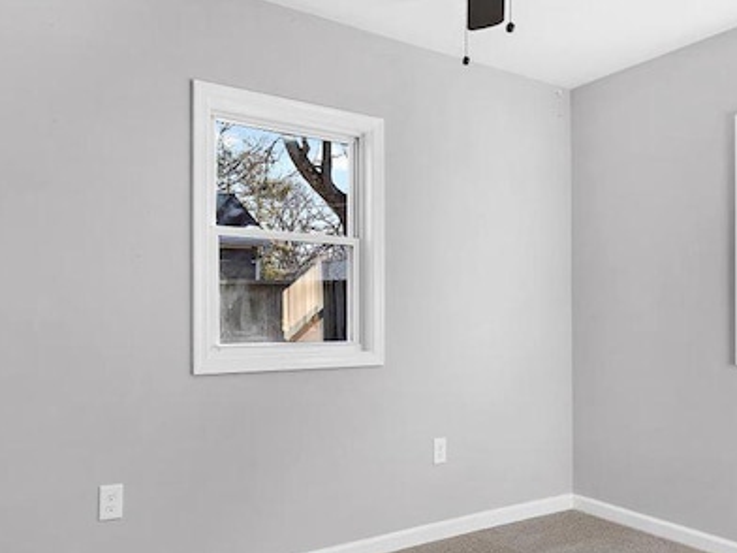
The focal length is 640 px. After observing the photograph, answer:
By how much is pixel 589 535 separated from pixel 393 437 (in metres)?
1.17

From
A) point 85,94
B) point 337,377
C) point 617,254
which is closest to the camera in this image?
point 85,94

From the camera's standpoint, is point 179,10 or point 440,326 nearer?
point 179,10

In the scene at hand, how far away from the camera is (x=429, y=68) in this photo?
3333 millimetres

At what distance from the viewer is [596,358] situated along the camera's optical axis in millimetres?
3651

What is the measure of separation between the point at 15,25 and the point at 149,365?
4.14 feet

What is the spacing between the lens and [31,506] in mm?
2145

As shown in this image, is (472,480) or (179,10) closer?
(179,10)

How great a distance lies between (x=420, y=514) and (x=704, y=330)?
165cm

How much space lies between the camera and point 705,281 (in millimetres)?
3167

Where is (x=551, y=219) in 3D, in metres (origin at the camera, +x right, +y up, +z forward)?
(1.05, 0.32, 3.78)

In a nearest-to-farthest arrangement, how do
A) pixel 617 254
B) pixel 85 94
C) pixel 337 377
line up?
pixel 85 94 < pixel 337 377 < pixel 617 254

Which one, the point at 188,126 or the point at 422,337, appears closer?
the point at 188,126

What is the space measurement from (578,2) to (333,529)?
2.53 m

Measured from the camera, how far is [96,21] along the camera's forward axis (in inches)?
94.9

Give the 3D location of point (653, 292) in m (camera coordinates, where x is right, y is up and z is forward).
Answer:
(1.48, -0.09, 3.39)

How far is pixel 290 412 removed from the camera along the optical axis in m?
2.75

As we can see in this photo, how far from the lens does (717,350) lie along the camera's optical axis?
3099 millimetres

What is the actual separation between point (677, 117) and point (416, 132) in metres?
1.31

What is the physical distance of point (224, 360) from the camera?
2.60 m

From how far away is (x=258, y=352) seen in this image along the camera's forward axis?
9.05 feet

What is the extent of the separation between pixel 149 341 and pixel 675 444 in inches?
102

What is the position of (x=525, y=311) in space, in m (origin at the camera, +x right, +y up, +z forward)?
(0.88, -0.20, 3.63)
